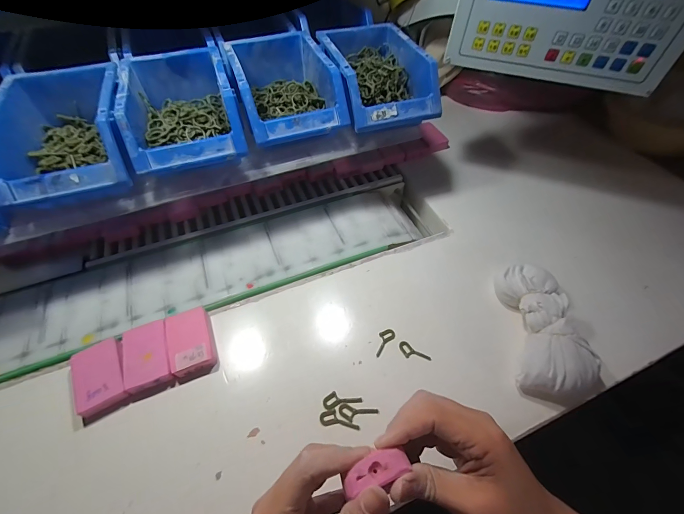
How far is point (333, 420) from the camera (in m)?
0.326
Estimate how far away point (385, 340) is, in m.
0.374
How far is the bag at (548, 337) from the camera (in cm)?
36.4
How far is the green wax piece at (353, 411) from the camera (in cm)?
32.8
